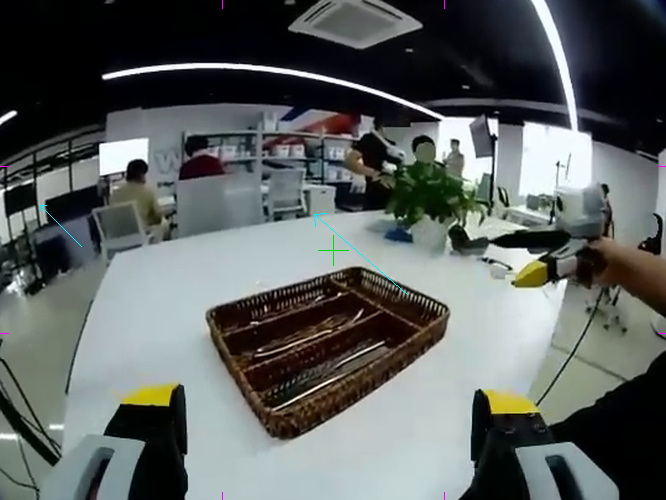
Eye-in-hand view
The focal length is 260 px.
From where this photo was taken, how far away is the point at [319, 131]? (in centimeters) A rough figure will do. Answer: Approximately 466 cm.
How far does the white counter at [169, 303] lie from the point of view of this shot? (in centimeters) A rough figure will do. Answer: Approximately 50 cm.
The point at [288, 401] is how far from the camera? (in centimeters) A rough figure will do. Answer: Approximately 28 cm.
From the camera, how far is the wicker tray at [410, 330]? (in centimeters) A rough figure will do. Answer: Approximately 38 cm.
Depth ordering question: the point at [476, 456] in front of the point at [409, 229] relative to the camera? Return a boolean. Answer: True
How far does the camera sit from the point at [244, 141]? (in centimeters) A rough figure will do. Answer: Approximately 405 cm.
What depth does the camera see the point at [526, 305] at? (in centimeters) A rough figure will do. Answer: Approximately 51 cm.
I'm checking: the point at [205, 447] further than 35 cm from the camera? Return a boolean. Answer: False
